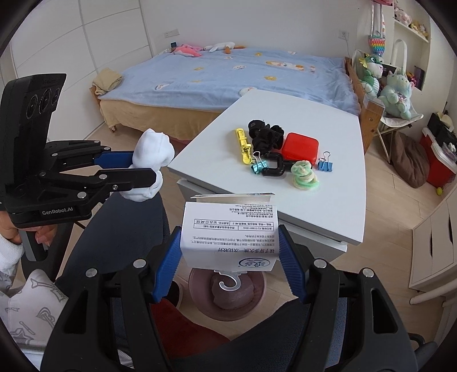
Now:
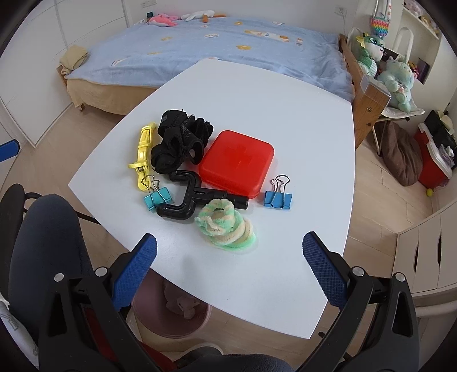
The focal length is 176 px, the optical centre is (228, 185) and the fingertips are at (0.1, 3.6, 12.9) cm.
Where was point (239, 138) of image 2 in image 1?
[299, 136]
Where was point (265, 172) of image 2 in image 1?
[317, 152]
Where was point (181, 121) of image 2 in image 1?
[264, 126]
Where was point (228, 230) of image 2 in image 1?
[309, 172]
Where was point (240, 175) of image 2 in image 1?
[304, 153]
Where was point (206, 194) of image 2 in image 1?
[289, 161]
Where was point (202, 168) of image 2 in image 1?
[284, 150]
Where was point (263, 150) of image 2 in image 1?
[313, 142]
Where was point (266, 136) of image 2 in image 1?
[311, 137]
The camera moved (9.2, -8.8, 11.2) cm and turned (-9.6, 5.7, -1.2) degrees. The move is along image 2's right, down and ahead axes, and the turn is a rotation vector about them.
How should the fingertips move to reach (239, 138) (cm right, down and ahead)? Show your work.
Match in image 1: (299, 136)
Lens distortion: too large to triangulate
Depth by eye ≈ 17.6 cm
Right of the camera = (x − centre x) × depth ÷ focal length = (239 − 228) × 17.6 ÷ 176 = 1.1 cm
Down from the camera = (y − centre y) × depth ÷ focal length = (138 − 185) × 17.6 ÷ 176 = -4.7 cm
Offset = (right, down, depth) − fingertips = (1.1, -4.7, 17.6) − (0.1, 3.6, 12.9) = (1.0, -8.3, 4.7) cm
Is that point where the fingertips would close? no
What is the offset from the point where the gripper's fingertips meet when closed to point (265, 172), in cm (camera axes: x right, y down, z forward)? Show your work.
Match in image 1: (317, 152)
Lens distortion: too large to triangulate
Depth by eye ≈ 16.0 cm
Right of the camera = (x − centre x) × depth ÷ focal length = (265 − 228) × 16.0 ÷ 176 = 3.4 cm
Down from the camera = (y − centre y) × depth ÷ focal length = (172 − 185) × 16.0 ÷ 176 = -1.2 cm
Offset = (right, down, depth) − fingertips = (3.4, -1.2, 16.0) − (0.1, 3.6, 12.9) = (3.3, -4.8, 3.1) cm
Is that point where the fingertips would close? no
